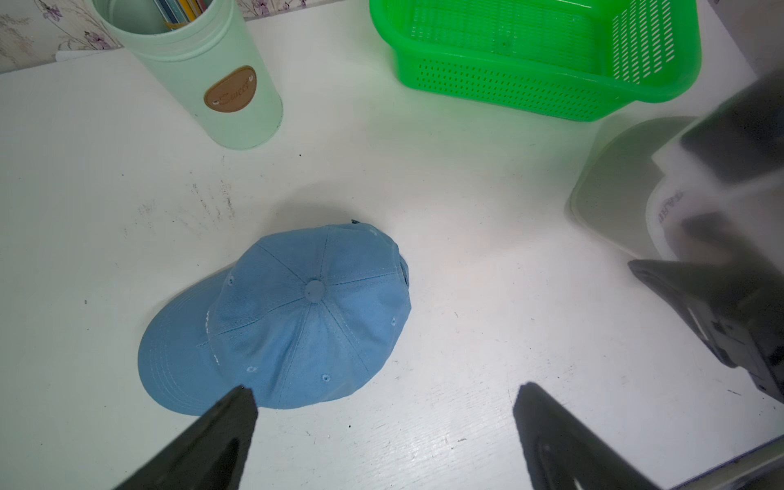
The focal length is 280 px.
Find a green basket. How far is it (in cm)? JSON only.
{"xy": [509, 85], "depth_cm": 34.2}
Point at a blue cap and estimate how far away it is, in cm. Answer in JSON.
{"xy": [306, 323], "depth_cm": 21.2}
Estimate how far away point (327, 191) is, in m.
0.356
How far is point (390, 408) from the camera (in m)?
0.307
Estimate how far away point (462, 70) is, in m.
0.328
